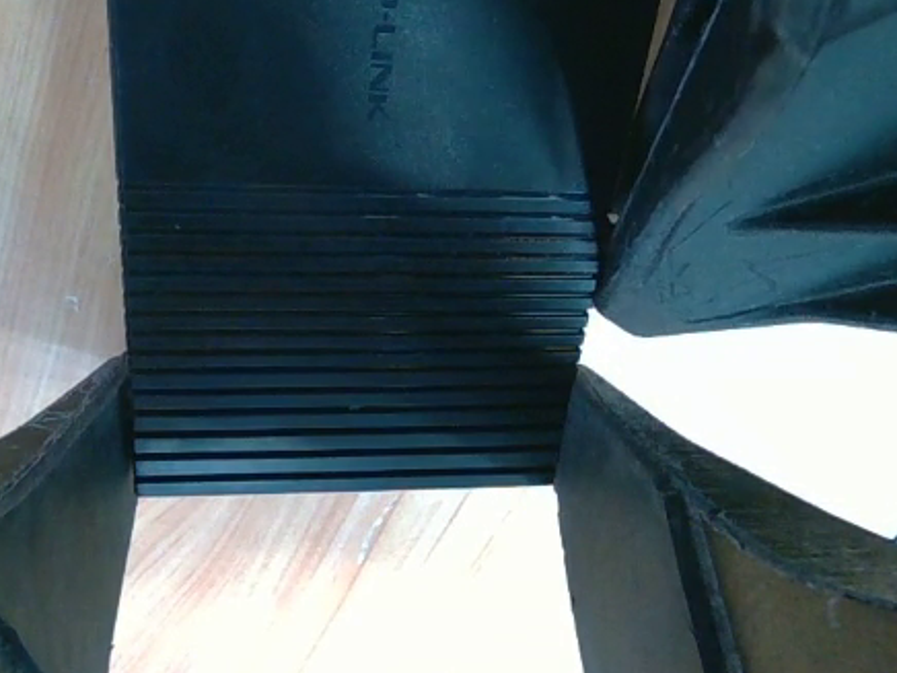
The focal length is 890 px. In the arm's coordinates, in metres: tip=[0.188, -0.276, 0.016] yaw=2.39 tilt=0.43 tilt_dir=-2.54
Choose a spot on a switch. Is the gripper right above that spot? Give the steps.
Switch: pixel (359, 79)
Spot straight below the gripper: (353, 375)
Gap right in the picture ≈ -0.002 m
Gap up in the picture ≈ 0.057 m
Picture right, in the arm's axes = (cos(yaw), sin(yaw)) = (cos(2.39), sin(2.39)) = (-0.731, 0.683)
Picture up, in the arm's axes = (-sin(yaw), cos(yaw)) = (-0.683, -0.731)
Move = gap right × picture right + gap up × picture up = -0.002 × (-0.731, 0.683) + 0.057 × (-0.683, -0.731) = (-0.037, -0.043) m
Goal = tip + move = (0.188, -0.276) + (-0.037, -0.043) = (0.151, -0.319) m
Distance to move = √((-0.037)² + (-0.043)²) = 0.057 m
Lined up (within 0.02 m)? 0.057 ≥ 0.02, so no
